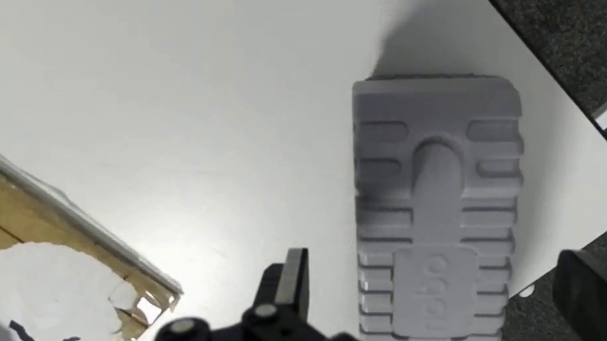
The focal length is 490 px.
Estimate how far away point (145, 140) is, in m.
0.200
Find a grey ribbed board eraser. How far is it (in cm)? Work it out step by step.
Position in the image: (437, 137)
Opposite edges: (357, 226), (514, 221)
Size in the image = √((514 - 357)² + (226 - 221)²) = 157 px
Real size ≈ 4.9 cm
Depth = focal length × real size / size in the image = 490 × 4.9 / 157 = 15.3 cm
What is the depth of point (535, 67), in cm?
18.0
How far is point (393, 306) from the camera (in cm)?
16.5
